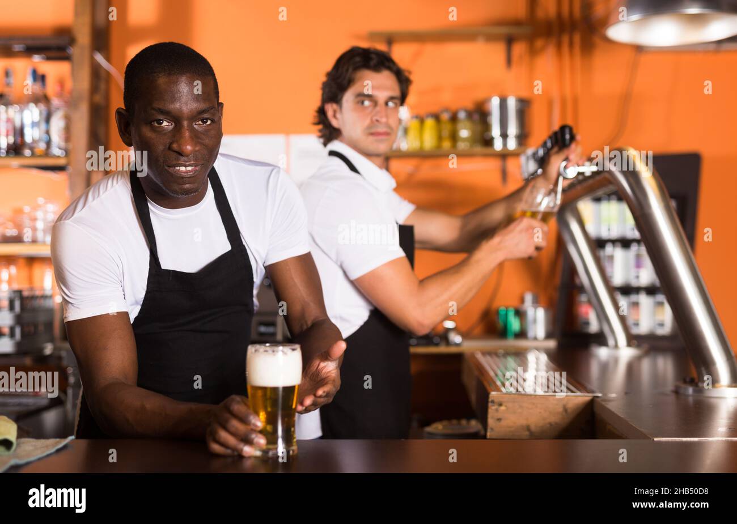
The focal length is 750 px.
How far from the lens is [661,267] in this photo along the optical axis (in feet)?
4.97

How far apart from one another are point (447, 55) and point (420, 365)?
1.52 metres

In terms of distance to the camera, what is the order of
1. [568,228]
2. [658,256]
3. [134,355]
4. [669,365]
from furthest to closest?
[568,228], [669,365], [658,256], [134,355]

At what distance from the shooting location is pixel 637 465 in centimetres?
86

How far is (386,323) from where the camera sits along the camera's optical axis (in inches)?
69.0

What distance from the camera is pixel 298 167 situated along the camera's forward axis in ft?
12.1

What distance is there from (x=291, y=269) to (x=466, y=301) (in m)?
0.49

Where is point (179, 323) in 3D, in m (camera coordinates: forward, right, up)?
(1.41, -0.36, -0.12)

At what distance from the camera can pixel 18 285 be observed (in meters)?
3.72

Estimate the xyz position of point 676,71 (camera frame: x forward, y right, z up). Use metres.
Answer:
(3.54, 1.46, 0.91)

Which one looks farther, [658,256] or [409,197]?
[409,197]

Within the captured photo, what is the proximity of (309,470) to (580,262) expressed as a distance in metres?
1.82

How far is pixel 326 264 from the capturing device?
1680 millimetres

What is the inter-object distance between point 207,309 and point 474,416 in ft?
7.53

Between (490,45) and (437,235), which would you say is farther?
(490,45)

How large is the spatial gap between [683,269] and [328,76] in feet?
3.33

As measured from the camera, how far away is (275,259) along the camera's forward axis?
1.45 metres

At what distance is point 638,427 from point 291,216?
2.41ft

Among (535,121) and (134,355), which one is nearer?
(134,355)

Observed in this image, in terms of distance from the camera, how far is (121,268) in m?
1.33

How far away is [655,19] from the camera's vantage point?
2.16 m

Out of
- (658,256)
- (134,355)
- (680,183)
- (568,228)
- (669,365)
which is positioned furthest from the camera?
(680,183)

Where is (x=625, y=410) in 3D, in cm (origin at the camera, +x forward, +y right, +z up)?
(130, 45, -26)
